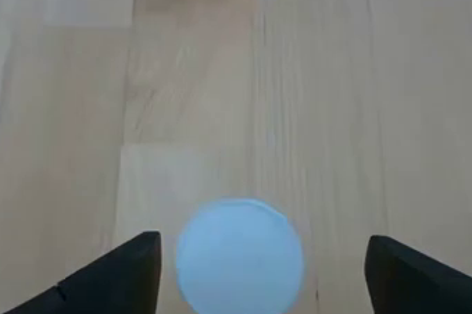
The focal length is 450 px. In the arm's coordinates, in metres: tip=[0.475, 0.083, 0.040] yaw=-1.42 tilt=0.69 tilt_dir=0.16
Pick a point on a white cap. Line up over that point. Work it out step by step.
White cap: at (240, 254)
Where the gripper would land: (266, 256)
Offset right in the picture ≈ -0.007 m
Offset up in the picture ≈ -0.003 m
Picture right, in the arm's axes = (cos(yaw), sin(yaw)) = (cos(-1.42), sin(-1.42)) = (0.150, -0.989)
Picture up, in the arm's axes = (-sin(yaw), cos(yaw)) = (0.989, 0.150)
Move = offset right × picture right + offset up × picture up = -0.007 × (0.150, -0.989) + (-0.003) × (0.989, 0.150) = (-0.004, 0.006) m
Goal = tip + move = (0.475, 0.083) + (-0.004, 0.006) = (0.471, 0.089) m
Distance to move = √((-0.004)² + 0.006²) = 0.007 m
Lined up already (within 0.02 m)? 0.007 < 0.02, so yes
